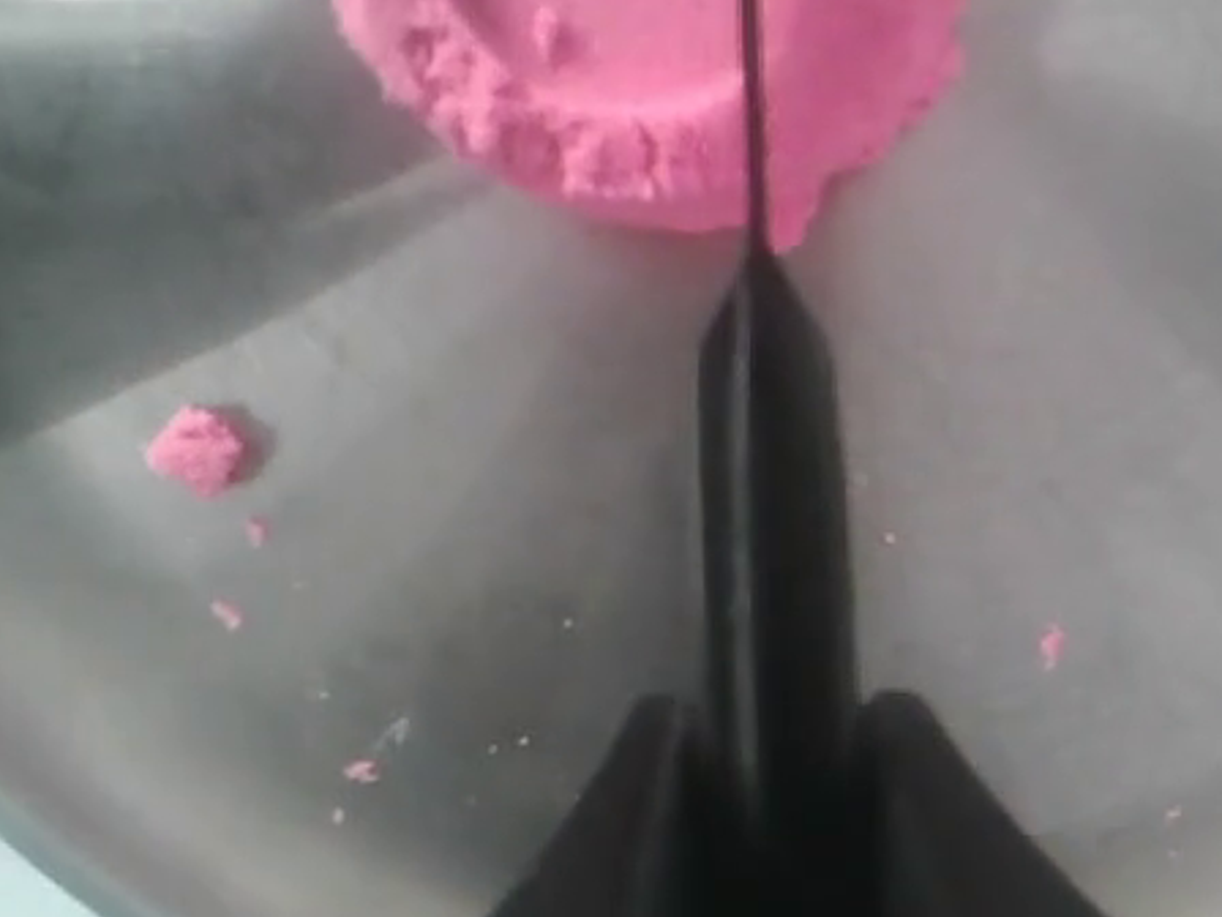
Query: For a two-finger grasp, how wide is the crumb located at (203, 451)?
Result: About 0.4 inches.
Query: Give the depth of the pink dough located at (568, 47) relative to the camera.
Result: About 5.4 inches.
